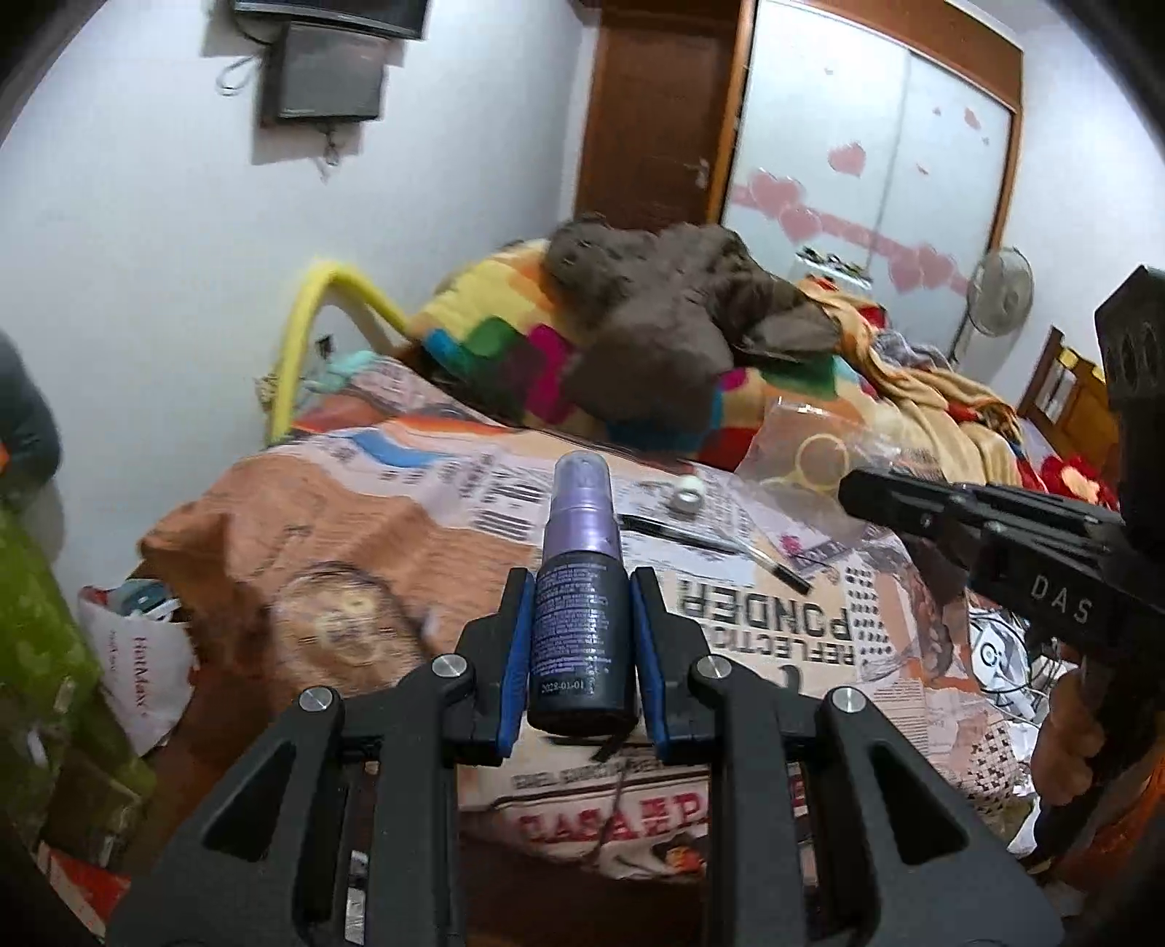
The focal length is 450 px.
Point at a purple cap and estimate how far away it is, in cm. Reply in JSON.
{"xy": [582, 513], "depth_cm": 12.7}
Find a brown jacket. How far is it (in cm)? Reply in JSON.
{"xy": [670, 321], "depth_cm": 51.9}
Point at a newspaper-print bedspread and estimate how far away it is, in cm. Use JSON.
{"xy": [408, 525], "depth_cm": 41.2}
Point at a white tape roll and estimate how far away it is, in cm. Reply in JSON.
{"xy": [686, 496], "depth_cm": 47.3}
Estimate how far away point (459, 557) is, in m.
0.41
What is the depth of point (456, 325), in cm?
76.4
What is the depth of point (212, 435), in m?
0.86
